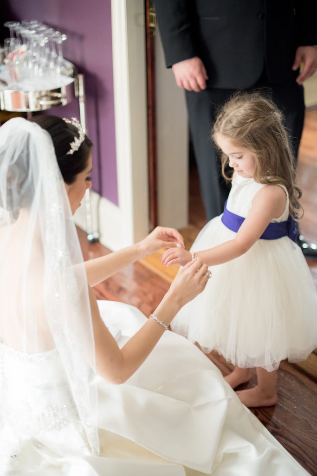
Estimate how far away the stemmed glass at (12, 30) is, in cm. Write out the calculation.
Edges: (12, 21), (12, 37)
Real span ≈ 7.9 cm
Span in pixels = 37 - 21 = 16 px
Focal length ≈ 540 px
Distance from the camera = focal length * real span / span in pixels = 540 * 7.9 / 16 = 266.6 cm
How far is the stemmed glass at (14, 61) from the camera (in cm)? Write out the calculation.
Edges: (14, 38), (13, 85)
Real span ≈ 22.3 cm
Span in pixels = sqrt((14 - 13)^2 + (85 - 38)^2) = 47 px
Distance from the camera = focal length * real span / span in pixels = 540 * 22.3 / 47 = 256.2 cm
